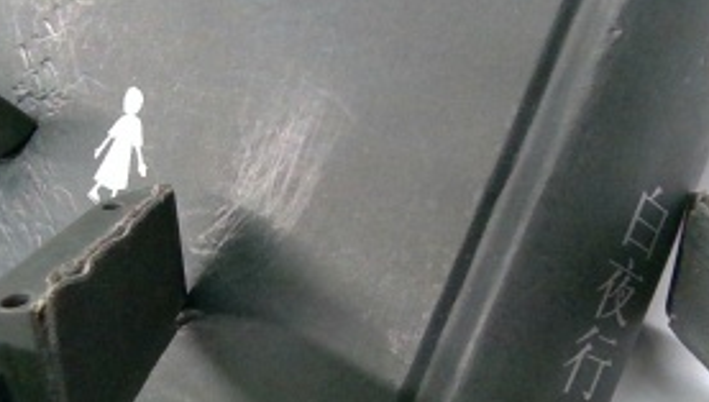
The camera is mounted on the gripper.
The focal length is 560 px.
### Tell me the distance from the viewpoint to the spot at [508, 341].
2.6 inches

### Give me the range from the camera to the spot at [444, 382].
2.6 inches

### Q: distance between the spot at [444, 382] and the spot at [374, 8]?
2.0 inches

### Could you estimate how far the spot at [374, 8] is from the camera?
3.0 inches

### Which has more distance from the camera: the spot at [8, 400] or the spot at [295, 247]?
the spot at [295, 247]

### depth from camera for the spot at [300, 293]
3.1 inches

